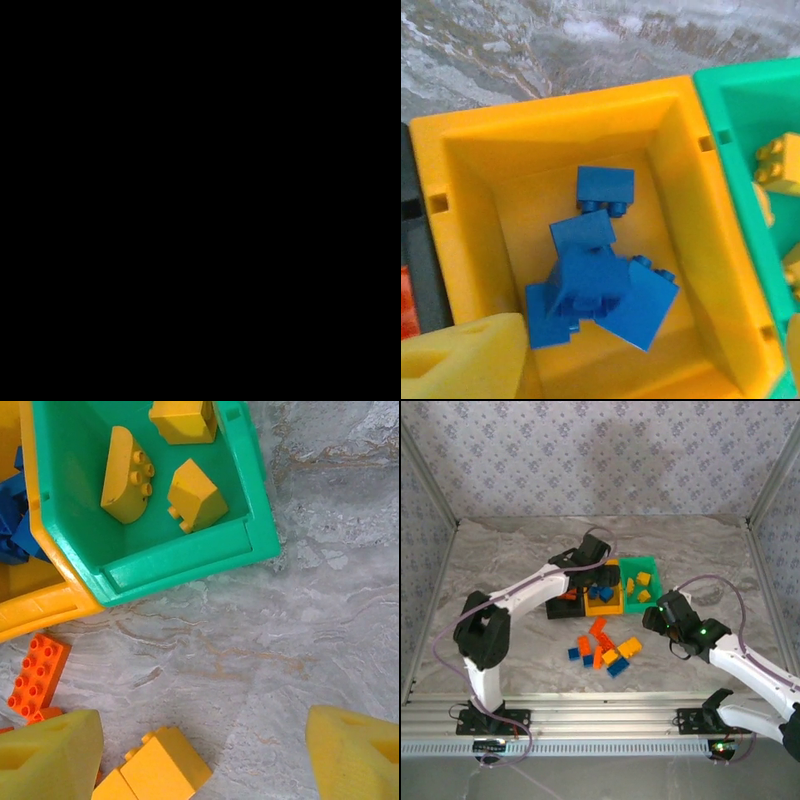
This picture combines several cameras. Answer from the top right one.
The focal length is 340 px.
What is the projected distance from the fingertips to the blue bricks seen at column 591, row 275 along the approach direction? 5.6 centimeters or so.
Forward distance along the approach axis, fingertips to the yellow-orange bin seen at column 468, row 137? Looks like 6.2 centimeters.
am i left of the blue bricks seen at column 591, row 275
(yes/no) no
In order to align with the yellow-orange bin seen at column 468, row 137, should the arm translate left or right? Left, no doubt.
